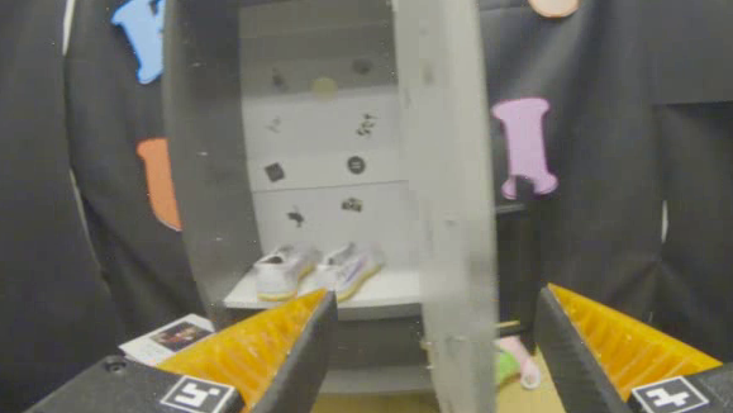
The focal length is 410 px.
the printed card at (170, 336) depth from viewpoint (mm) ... 877
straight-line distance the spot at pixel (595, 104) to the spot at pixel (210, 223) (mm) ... 1007
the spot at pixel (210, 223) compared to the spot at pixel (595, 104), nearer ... spot at pixel (210, 223)
